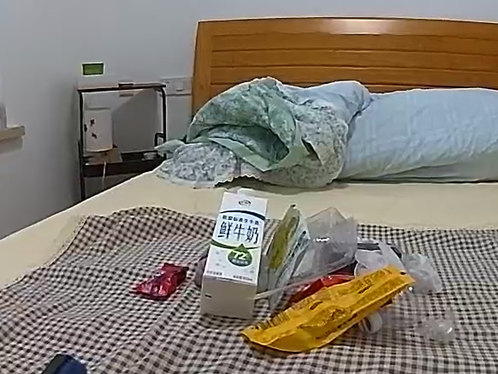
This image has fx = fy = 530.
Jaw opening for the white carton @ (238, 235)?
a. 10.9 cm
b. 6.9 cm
b
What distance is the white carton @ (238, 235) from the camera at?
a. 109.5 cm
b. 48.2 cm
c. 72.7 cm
c
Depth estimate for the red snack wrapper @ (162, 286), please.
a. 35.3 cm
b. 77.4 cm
b
